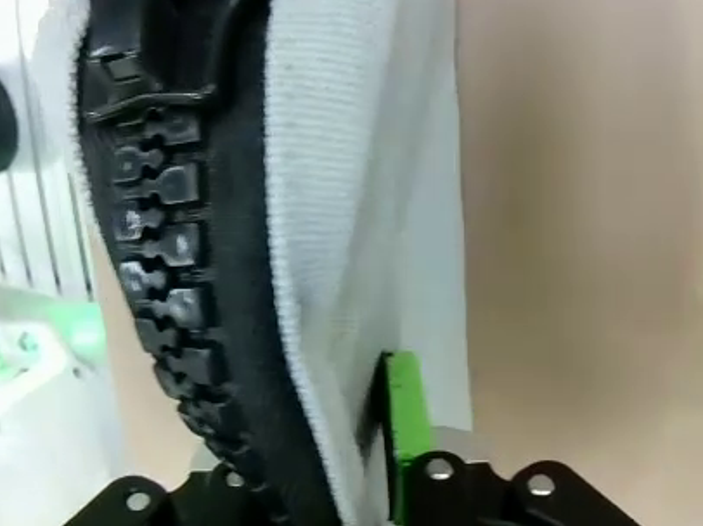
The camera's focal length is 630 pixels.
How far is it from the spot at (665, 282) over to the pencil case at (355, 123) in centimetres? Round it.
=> 12 centimetres.
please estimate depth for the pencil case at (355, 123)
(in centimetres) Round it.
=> 8 centimetres.
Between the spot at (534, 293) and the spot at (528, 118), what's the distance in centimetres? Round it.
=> 5 centimetres.
